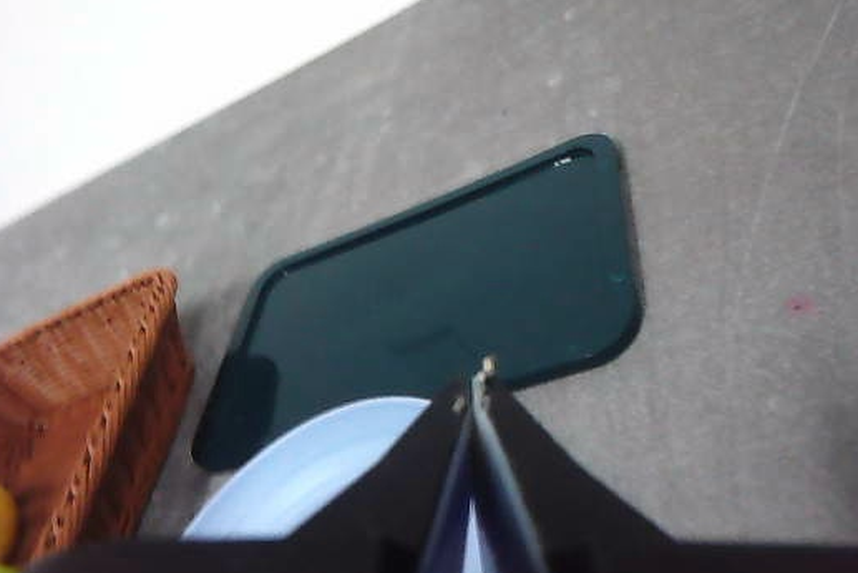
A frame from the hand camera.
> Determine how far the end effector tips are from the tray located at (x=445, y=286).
Around 28.7 centimetres
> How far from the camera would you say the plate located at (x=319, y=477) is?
Around 35.4 centimetres
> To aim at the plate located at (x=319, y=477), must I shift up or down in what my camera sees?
Down
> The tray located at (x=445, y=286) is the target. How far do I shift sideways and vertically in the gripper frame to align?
Left 1.5 centimetres, down 9.5 centimetres
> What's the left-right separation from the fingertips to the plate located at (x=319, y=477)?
Left 7.3 centimetres
